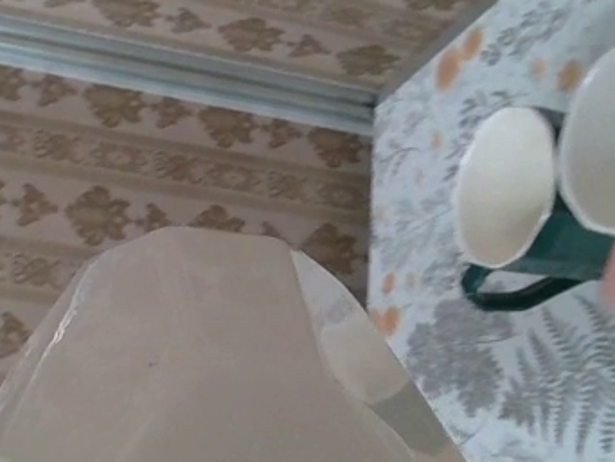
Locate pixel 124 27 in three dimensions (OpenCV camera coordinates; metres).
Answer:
(-0.199, -0.221, 0.750)

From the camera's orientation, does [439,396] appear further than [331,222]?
No

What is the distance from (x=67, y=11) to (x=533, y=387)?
0.573 meters

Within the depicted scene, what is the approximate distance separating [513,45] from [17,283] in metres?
0.519

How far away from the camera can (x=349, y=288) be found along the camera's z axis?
0.841 meters

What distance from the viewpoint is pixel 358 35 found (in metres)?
0.759

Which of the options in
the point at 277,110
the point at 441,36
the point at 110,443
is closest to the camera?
the point at 110,443

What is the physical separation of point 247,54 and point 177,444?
0.760m

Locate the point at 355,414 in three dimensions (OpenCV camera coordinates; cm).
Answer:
(0.6, 2.3, 9.0)

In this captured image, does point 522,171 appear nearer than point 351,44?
Yes

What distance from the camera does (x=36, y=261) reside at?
71.5 centimetres

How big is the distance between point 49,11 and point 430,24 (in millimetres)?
397

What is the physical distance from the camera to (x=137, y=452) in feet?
0.246

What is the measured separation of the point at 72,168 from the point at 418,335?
40.5 cm

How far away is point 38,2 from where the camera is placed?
0.703m

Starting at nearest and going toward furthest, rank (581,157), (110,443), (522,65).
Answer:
(110,443), (581,157), (522,65)

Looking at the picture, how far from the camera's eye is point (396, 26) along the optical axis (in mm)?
743

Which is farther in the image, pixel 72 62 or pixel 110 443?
pixel 72 62

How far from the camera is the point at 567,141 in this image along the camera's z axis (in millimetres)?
334

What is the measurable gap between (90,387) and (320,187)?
77.4cm

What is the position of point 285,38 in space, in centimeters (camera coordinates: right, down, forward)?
(-2.6, -20.7, 76.8)

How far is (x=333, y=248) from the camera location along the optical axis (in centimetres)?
84.5

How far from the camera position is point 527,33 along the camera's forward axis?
1.866ft
